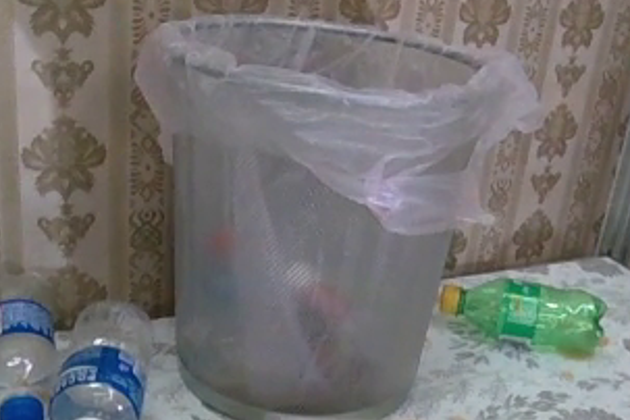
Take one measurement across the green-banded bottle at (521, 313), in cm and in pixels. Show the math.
Actual size ≈ 5.7 cm
Edge pixels: (517, 340), (526, 283)
Size in the image = √((526 - 517)² + (340 - 283)²) = 58 px
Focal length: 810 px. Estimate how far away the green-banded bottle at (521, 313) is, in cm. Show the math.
Depth = focal length × actual size / size in the image = 810 × 5.7 / 58 = 79.6 cm
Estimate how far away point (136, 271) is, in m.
0.76
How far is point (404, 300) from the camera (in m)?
0.62
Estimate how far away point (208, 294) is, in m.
0.61
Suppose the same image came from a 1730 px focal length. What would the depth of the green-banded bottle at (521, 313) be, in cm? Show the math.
Depth = focal length × actual size / size in the image = 1730 × 5.7 / 58 = 170.0 cm
